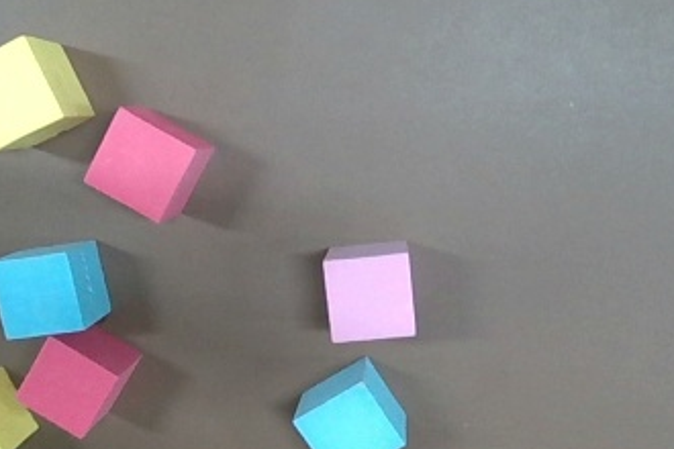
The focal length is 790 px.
- From the camera's view, which side of the yellow block at <21, 90> faces away from the purple block at <366, 278>, right or left, so a sideways reach there won't hit the purple block at <366, 278>?
- Left.
- To avoid crossing, the arm entering from the image's right edge should take which object, the yellow block at <21, 90> or the purple block at <366, 278>?
- The purple block.
